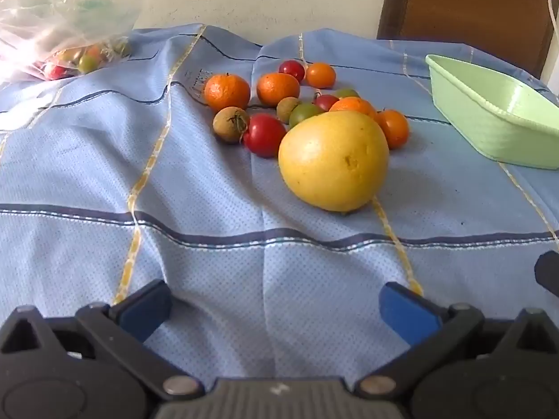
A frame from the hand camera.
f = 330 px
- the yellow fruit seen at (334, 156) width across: 5.8 centimetres.
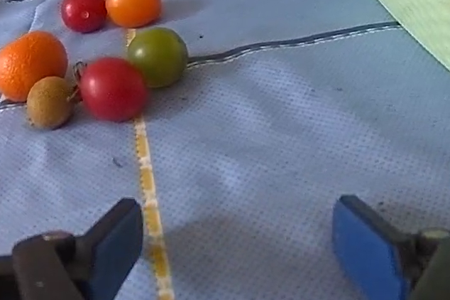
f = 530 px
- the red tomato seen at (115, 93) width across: 2.9 centimetres.
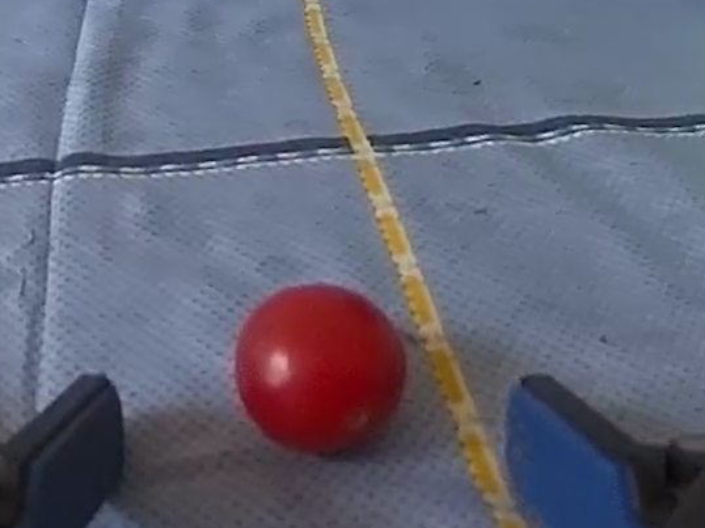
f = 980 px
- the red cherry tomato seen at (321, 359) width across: 2.7 centimetres.
